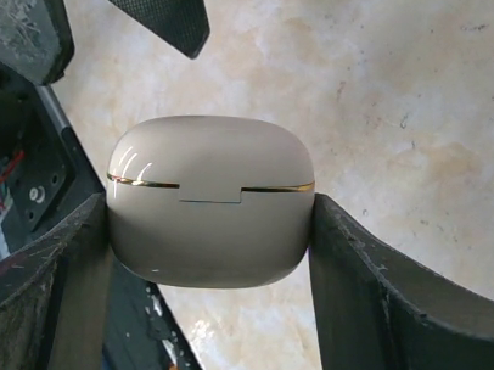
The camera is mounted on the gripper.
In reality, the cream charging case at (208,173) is 5.1 cm wide.
